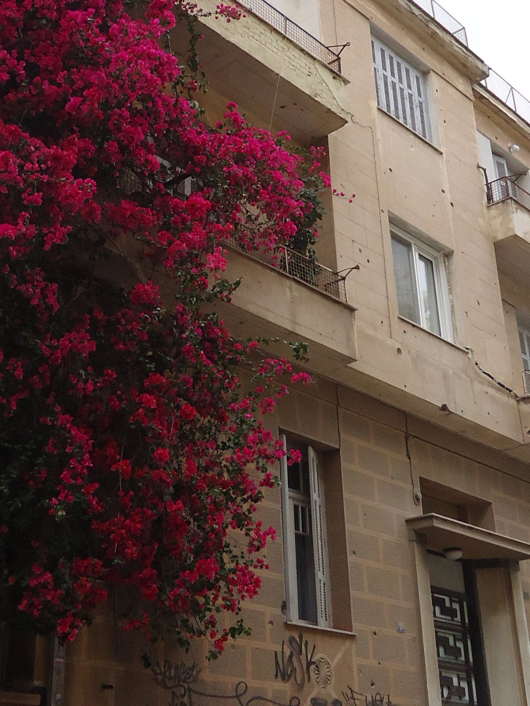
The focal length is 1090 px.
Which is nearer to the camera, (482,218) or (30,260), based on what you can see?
(30,260)

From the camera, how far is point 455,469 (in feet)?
46.0

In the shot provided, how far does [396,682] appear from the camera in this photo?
39.0 ft

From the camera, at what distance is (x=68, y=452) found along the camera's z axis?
7.17 metres

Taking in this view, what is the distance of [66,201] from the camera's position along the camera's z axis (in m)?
7.12

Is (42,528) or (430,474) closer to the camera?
(42,528)

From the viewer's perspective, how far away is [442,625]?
44.4 ft

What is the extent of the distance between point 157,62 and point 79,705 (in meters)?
5.00

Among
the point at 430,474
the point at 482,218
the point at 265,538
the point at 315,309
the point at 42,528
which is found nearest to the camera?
the point at 42,528

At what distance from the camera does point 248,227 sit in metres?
10.2

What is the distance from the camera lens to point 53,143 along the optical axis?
25.9 ft

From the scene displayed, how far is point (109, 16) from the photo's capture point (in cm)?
830

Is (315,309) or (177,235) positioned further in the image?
(315,309)

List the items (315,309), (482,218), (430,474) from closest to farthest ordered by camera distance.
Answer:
(315,309)
(430,474)
(482,218)

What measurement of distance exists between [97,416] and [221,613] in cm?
294

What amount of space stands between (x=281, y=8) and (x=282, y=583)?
24.5 ft

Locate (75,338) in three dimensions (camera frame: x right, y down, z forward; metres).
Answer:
(-1.28, -0.10, 7.35)

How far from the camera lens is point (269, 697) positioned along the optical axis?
1026 centimetres

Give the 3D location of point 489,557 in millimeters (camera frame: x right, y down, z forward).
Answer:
(2768, 2521, 13892)

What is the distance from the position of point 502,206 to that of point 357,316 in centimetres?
469

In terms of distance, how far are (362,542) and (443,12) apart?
355 inches

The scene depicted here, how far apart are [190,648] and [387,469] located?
12.9ft

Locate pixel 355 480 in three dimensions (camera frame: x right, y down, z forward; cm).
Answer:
(98, 138, 1213)
